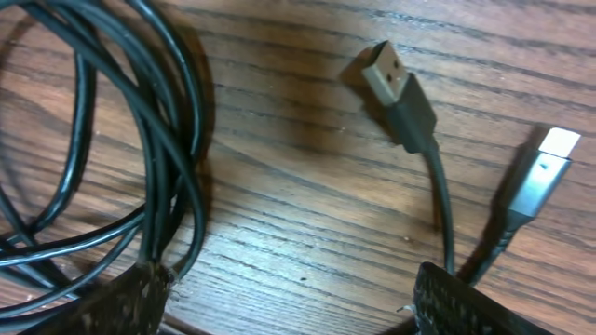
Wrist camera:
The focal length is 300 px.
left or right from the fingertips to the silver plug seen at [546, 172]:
right
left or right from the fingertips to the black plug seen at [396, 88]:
right
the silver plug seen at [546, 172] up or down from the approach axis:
up
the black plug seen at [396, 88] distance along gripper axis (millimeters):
13
